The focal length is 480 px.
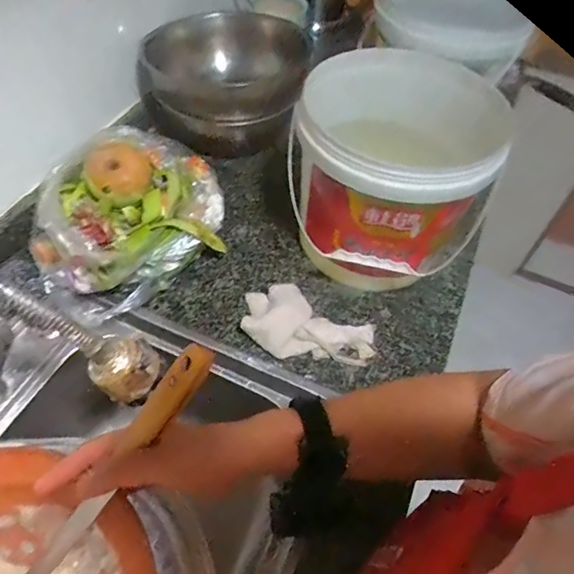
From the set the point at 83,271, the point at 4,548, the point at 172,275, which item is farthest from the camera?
the point at 172,275

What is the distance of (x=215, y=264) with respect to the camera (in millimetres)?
652

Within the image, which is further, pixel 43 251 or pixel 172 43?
pixel 172 43

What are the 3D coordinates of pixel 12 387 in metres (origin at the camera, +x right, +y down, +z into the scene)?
(-0.312, 0.114, 0.543)

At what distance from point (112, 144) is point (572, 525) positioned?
22.80 inches

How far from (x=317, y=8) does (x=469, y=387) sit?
91.9 centimetres

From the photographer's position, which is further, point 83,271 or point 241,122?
point 241,122

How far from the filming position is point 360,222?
1.752 feet

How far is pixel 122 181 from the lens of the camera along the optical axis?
591mm

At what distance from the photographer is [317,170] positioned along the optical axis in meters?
0.53

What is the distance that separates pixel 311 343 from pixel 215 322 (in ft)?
0.41

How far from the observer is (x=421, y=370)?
58.2 cm

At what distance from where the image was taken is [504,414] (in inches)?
12.34

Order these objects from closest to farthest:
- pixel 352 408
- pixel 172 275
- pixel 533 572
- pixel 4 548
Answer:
pixel 533 572, pixel 352 408, pixel 4 548, pixel 172 275

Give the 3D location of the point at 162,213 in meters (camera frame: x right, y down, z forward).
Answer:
(-0.159, -0.094, 0.610)

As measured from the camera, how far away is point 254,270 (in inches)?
25.63

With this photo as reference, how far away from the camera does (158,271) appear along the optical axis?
61.1cm

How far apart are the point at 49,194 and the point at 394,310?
1.430 feet

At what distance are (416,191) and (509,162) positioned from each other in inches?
4.16

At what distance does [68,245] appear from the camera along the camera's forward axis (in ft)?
1.68

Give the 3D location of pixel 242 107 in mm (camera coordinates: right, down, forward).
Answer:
(-66, -267, 711)

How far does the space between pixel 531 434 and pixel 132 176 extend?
20.19 inches
